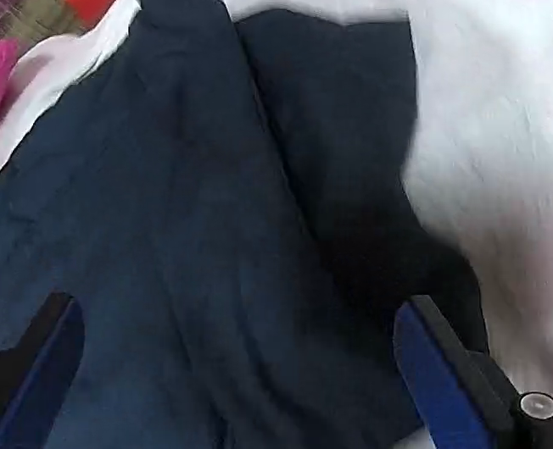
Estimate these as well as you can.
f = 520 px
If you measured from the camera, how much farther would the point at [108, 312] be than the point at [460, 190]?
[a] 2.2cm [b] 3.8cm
b
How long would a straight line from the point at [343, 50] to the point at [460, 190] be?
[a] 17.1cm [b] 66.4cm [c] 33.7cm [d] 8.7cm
d
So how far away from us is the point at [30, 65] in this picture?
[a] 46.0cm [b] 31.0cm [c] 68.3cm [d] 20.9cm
c
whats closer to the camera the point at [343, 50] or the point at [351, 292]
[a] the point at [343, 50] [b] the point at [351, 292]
b
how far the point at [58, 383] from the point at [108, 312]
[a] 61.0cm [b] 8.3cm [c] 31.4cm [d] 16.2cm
d
